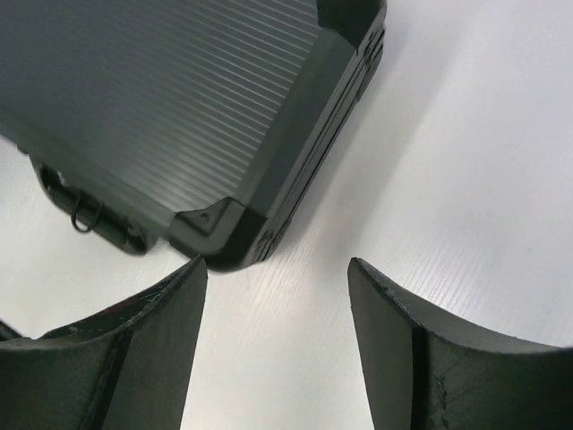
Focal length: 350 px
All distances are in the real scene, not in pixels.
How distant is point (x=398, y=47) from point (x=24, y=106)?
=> It's about 288 millimetres.
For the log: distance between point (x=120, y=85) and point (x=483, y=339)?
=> I'd say 247 millimetres.
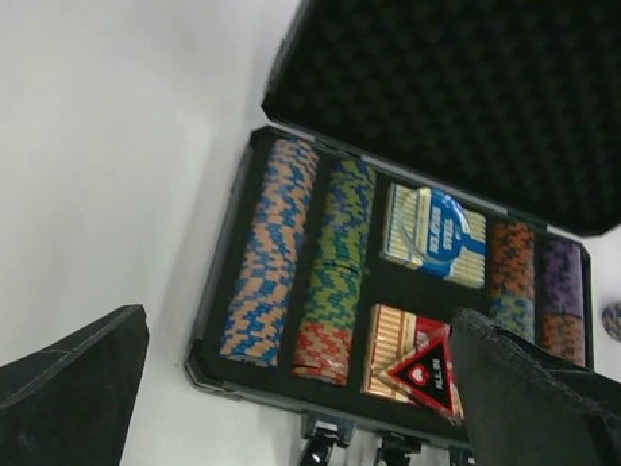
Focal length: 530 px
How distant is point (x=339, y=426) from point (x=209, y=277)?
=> It's about 139 millimetres.
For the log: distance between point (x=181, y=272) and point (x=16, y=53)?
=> I'd say 229 millimetres.
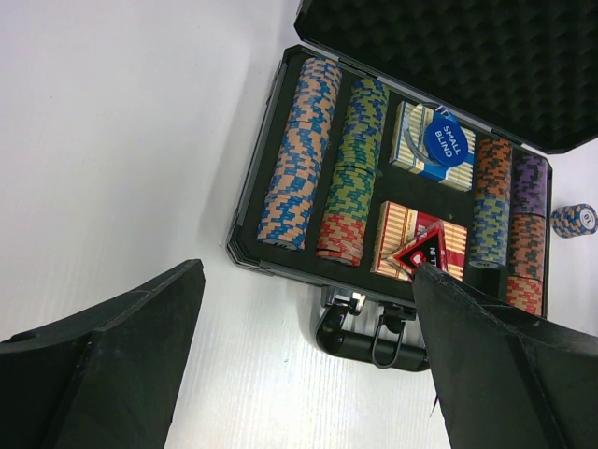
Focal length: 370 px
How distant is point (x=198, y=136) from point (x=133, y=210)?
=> It's about 90 millimetres.
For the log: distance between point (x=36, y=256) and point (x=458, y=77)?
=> I'd say 409 millimetres.
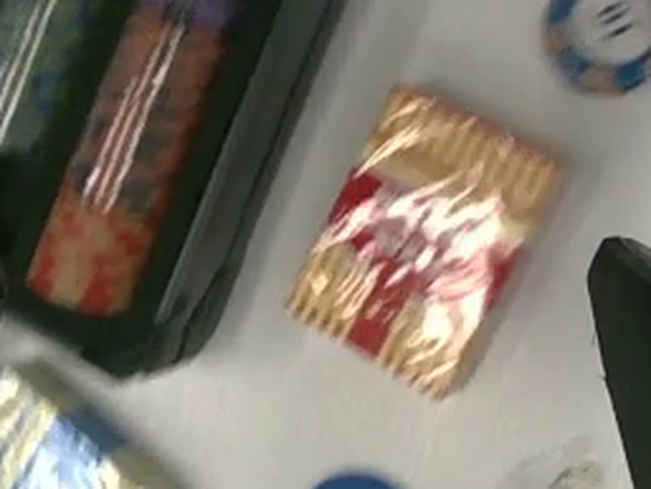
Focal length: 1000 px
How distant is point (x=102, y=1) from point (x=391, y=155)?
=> It's about 115 millimetres.
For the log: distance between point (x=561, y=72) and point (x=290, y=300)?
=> I'd say 125 millimetres.
